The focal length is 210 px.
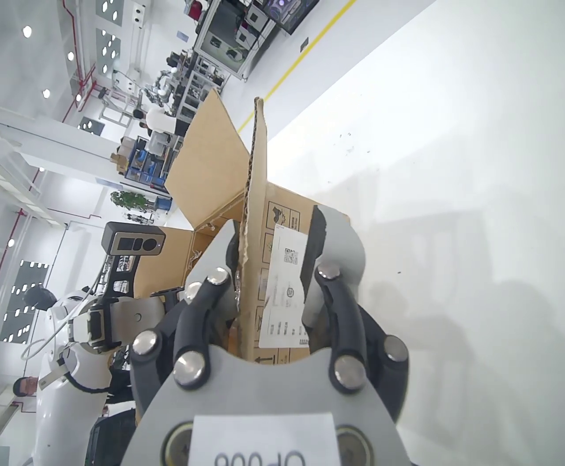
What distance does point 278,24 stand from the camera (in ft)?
7.679

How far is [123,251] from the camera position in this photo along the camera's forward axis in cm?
25.4

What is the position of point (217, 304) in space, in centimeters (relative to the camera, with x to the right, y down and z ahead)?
(-2.1, 2.9, 7.5)

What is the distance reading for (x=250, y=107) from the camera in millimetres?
2915

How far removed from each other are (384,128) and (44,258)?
25.968 feet

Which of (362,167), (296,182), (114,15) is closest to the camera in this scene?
(362,167)

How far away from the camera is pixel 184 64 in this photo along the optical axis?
14.735 feet

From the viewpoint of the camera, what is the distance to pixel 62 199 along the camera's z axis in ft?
18.038

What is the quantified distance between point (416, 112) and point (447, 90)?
4.1cm

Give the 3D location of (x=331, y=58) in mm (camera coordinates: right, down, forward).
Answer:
(438, -1273, 1582)

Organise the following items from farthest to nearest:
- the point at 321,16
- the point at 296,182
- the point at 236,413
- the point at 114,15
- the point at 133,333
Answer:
the point at 114,15, the point at 321,16, the point at 296,182, the point at 133,333, the point at 236,413

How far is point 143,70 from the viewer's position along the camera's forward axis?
537.4 cm

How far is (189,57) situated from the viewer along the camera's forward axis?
450.4 centimetres

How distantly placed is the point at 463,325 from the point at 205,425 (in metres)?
0.228

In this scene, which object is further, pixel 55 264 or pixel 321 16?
pixel 55 264

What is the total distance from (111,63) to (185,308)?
316.92 inches

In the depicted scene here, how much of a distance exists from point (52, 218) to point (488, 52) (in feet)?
26.744

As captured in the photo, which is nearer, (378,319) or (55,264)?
(378,319)

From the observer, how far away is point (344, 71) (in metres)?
1.414

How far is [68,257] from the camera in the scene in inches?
212.15

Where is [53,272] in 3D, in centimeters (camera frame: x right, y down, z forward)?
(-572.4, 129.6, 511.8)

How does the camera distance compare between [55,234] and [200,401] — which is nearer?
[200,401]

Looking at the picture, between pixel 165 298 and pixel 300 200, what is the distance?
8.00 inches
